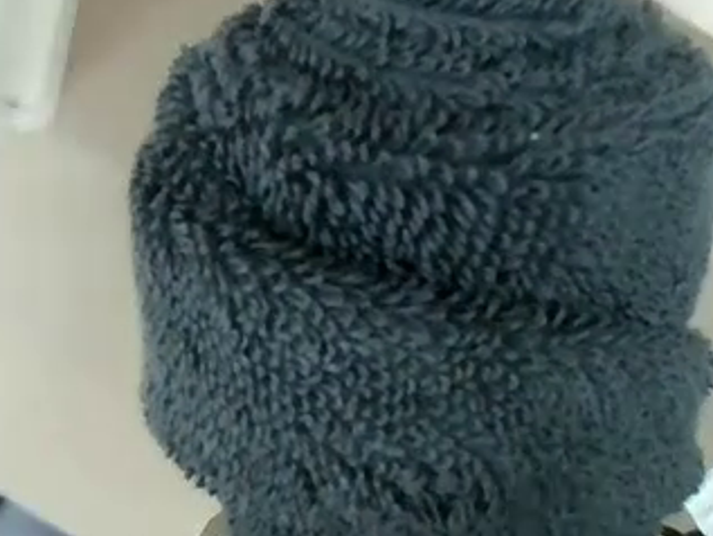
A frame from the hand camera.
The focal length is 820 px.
(1) What's nearer the camera in this picture, the point at (61, 192) or the point at (502, 516)? Return JSON.
Solution: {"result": "point at (502, 516)"}
(2) I need to know: is the point at (88, 64) over 0.6 m from the camera? Return JSON.
Solution: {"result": false}
(3) the depth at the point at (558, 215)? Use metres. Return JSON.
Solution: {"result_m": 0.072}
(4) Depth to the point at (358, 422), please. Use metres. Return JSON.
Solution: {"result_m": 0.075}
(5) Tell me the distance between the camera and the point at (295, 183). Use metres. Return JSON.
Solution: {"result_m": 0.076}
(6) Estimate the true distance between the point at (358, 422) and the point at (295, 183). Use metres. Return JSON.
Solution: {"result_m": 0.023}
(7) From the point at (331, 350), how far is the point at (502, 516)? Use metres. Return JSON.
Solution: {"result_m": 0.025}
(8) What's the camera depth reading for the point at (331, 350)? Use metres. Return JSON.
Solution: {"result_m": 0.073}
